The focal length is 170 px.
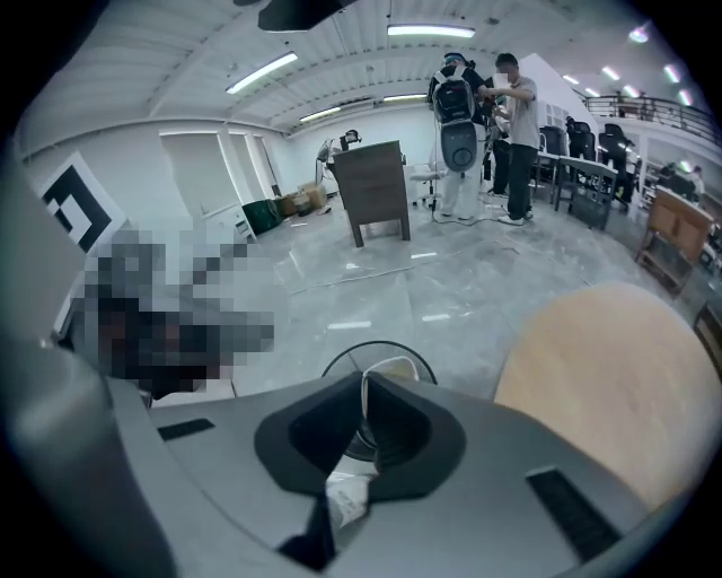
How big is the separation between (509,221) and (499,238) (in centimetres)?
48.6

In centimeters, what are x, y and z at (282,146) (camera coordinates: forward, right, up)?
(401.7, -255.5, 440.9)

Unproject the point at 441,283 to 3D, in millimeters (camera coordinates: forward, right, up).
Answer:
(854, 400, 29)

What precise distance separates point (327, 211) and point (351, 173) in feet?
7.126

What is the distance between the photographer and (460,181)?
4.396 ft

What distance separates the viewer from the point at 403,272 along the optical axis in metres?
1.001

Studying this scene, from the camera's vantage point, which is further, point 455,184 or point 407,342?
point 455,184

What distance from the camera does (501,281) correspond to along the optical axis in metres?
0.760

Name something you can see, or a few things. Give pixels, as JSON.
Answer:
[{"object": "crumpled white paper scrap", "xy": [344, 492]}, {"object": "round black-rimmed trash bin", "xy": [377, 343]}]

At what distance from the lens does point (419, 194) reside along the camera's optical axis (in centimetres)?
224.2

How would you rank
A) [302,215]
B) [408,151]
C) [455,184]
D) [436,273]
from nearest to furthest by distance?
[436,273] < [455,184] < [302,215] < [408,151]

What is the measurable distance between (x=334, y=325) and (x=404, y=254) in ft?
2.311

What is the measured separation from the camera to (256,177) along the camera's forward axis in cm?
340.1

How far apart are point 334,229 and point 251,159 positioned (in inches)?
144.62

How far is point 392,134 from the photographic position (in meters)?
3.845

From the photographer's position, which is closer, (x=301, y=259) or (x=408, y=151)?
(x=301, y=259)

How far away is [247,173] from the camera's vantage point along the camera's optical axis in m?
3.120

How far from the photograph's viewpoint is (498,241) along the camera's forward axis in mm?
1075
